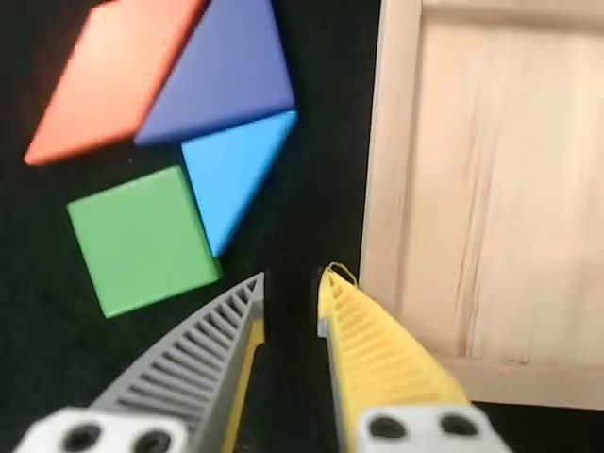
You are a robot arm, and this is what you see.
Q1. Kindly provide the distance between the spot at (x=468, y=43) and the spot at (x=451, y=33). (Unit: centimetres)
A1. Around 0.6 centimetres, point to point.

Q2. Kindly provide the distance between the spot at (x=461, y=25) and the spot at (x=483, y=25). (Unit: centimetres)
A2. Around 0.6 centimetres, point to point.

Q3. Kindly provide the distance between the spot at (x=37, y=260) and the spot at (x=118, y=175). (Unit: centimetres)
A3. Around 3.6 centimetres, point to point.

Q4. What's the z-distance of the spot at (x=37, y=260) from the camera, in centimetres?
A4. Somewhere near 12.9 centimetres.

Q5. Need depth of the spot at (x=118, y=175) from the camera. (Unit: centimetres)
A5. Looks like 12.7 centimetres.

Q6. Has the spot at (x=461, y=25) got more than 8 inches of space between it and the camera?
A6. No.

